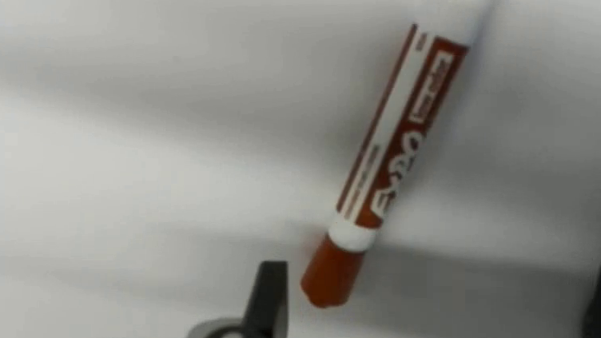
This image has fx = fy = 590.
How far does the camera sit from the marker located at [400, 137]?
177 millimeters.
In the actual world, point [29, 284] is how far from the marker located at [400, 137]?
146 millimeters.
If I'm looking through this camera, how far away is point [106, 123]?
191 millimeters.
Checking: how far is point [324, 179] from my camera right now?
202 millimeters.
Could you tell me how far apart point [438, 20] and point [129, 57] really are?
91 millimeters.
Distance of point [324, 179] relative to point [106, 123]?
72 millimeters.
